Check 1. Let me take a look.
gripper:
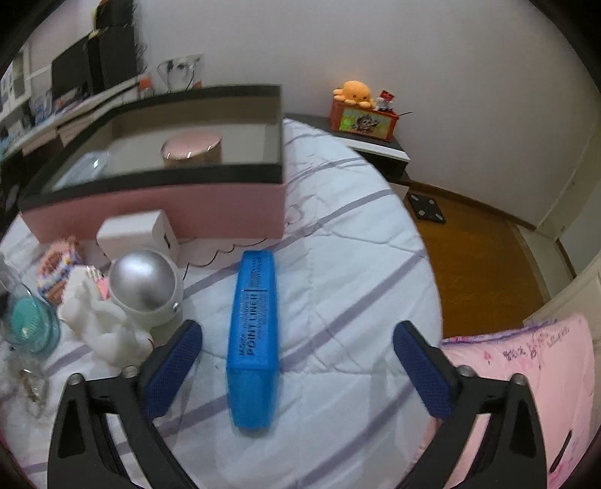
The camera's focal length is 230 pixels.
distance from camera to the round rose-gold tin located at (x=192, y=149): 13 centimeters.
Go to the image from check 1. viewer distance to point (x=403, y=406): 10 centimeters.
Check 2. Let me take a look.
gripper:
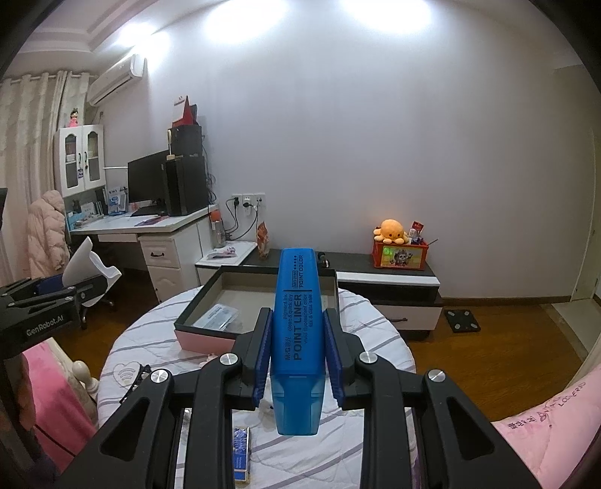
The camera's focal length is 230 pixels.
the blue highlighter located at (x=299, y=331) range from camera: 10 centimeters.
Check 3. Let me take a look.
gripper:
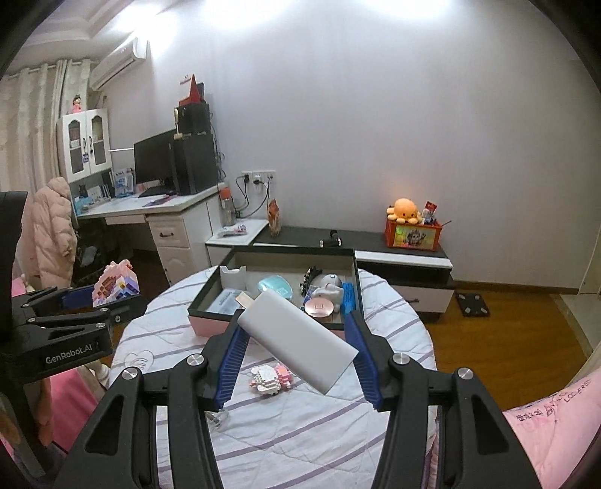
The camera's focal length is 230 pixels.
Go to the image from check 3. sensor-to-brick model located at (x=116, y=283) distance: 15 centimeters.
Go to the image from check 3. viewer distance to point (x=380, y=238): 140 centimeters.
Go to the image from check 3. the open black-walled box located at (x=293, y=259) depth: 53 centimeters.
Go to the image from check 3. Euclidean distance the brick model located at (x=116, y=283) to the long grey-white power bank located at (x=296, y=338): 16 centimeters.
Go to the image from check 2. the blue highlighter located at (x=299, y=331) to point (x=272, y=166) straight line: 148 centimeters.
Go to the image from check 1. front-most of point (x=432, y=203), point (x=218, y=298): Point (x=218, y=298).
